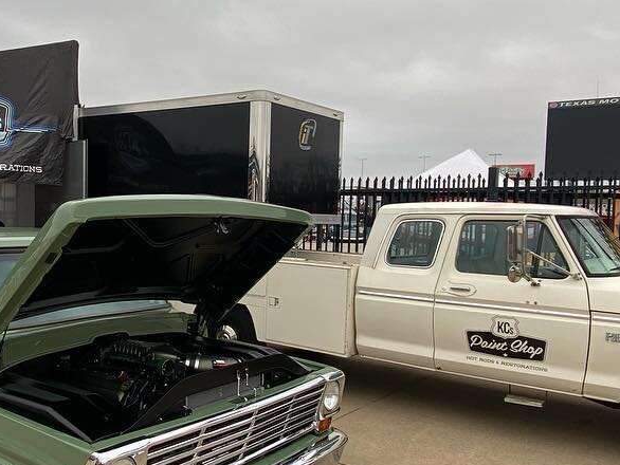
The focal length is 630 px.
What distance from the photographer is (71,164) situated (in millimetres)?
9072

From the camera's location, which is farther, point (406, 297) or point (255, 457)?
point (406, 297)

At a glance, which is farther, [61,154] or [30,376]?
[61,154]

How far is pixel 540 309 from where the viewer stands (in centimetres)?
516

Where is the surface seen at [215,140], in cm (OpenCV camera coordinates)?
(-123, -114, 772)

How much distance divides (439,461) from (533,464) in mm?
658

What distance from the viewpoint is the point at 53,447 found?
2.46 m

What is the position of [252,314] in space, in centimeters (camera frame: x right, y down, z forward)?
(-66, 86, 661)

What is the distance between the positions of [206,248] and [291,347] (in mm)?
3178

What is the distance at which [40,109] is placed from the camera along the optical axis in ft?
28.3

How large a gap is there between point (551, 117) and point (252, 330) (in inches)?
1701

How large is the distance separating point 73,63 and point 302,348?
5.55 m

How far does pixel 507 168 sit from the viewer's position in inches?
389

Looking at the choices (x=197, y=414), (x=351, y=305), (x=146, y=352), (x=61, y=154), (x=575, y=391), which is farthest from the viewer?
(x=61, y=154)

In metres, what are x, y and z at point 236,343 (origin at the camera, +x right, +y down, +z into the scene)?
(-0.51, 0.72, 4.08)

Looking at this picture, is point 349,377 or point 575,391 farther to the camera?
point 349,377

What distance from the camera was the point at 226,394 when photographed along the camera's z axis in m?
3.31

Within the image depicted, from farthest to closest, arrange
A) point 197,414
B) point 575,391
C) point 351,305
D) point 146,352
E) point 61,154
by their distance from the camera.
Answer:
point 61,154, point 351,305, point 575,391, point 146,352, point 197,414

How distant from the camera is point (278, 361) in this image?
3.81m

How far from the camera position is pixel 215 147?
25.3 feet

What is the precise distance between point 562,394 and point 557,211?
143cm

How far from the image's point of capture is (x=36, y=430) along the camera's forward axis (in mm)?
2538

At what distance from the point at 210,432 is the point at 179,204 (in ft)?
3.51
